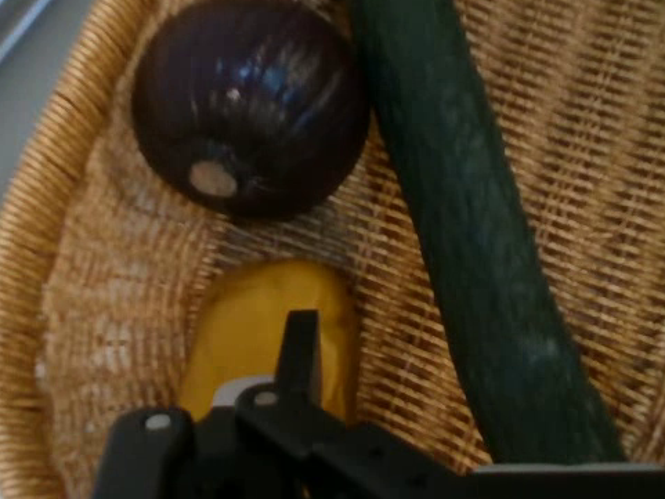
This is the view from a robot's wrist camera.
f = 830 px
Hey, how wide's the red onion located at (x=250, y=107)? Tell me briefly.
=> Close to 8.1 cm.
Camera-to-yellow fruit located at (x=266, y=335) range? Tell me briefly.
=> Estimated at 26.3 cm.
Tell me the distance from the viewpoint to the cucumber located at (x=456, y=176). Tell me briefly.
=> Looks like 26.3 cm.
